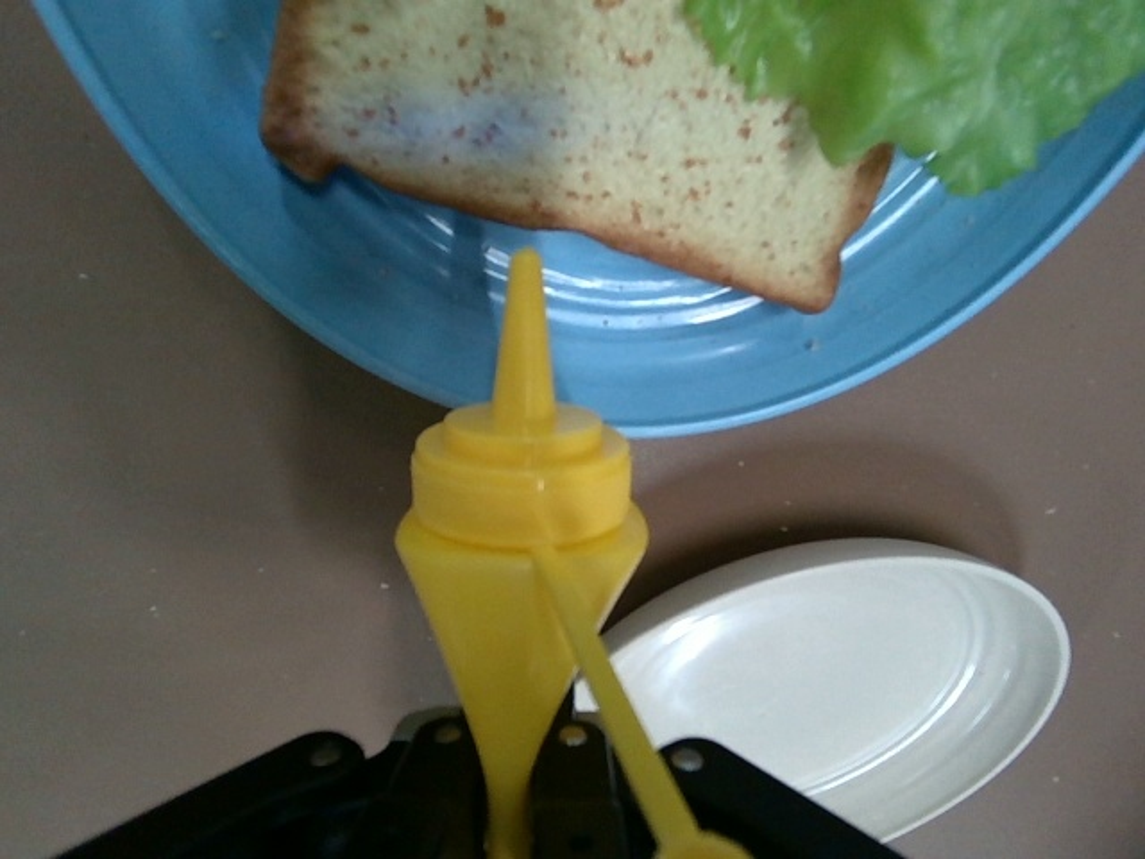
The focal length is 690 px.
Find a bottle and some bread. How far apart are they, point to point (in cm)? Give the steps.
Bottle: at (519, 537), depth ≈ 11.4 cm
Bread: at (573, 126), depth ≈ 12.2 cm
Offset in the image plane ≈ 7.2 cm
Depth offset = 12.2 − 11.4 = 0.8 cm
Distance = √(offset in the image plane² + depth offset²) = √(7.2² + 0.8²) = 7.2 cm
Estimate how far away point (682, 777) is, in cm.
10.5
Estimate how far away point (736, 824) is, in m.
0.096
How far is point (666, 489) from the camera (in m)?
0.200
